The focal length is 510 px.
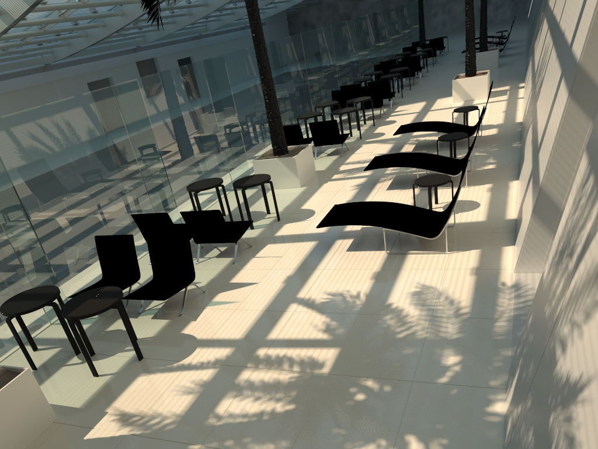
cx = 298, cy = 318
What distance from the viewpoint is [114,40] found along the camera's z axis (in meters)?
22.7

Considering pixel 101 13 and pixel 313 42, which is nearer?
pixel 313 42

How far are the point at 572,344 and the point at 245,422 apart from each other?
9.50ft

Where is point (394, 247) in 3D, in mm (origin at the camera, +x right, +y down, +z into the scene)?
(1368, -1036, 7297)

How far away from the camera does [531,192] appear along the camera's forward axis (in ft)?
20.4

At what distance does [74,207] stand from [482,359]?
5997mm

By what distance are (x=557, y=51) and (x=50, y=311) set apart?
7905mm

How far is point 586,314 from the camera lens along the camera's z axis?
2398mm

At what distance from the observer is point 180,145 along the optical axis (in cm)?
966

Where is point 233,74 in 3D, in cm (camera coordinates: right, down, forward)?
(-145, -544, 1133)

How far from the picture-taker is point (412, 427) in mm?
4197

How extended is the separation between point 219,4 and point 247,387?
22.9 meters

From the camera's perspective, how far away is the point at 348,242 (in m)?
7.74

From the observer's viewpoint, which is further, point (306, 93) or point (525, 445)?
point (306, 93)

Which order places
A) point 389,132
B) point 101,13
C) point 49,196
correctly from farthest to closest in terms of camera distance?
point 101,13 > point 389,132 > point 49,196

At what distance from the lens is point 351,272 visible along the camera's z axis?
684cm

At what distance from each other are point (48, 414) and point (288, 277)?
3.44 metres

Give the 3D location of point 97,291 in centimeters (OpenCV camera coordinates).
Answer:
(-232, -32, 586)

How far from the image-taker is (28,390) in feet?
16.0

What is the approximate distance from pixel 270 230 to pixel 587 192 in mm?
6223

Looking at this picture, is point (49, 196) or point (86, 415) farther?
point (49, 196)

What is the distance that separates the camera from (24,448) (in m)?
4.86

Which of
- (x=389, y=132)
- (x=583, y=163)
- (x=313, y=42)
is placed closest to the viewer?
(x=583, y=163)
